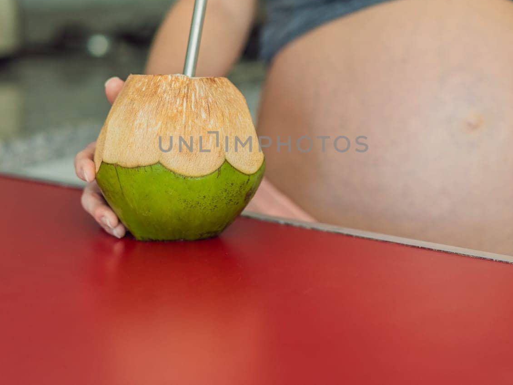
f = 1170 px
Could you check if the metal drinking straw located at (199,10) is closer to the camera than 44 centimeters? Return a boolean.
False
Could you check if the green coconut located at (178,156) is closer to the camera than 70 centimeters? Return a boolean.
False
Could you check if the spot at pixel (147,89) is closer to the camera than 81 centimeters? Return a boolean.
False
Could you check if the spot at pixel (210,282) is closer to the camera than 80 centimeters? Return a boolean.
False
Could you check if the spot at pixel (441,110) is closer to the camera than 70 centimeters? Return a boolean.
False
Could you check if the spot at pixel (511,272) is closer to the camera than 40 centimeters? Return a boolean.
False
